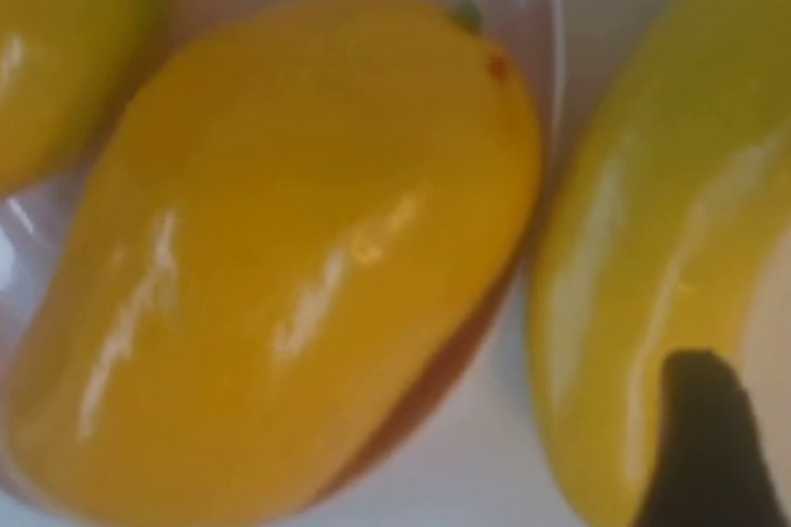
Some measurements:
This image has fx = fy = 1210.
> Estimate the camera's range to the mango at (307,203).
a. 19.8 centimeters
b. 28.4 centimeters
a.
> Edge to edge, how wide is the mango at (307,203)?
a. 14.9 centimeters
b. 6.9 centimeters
b.
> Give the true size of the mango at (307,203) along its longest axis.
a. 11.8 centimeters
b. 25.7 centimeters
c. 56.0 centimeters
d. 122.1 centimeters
a.
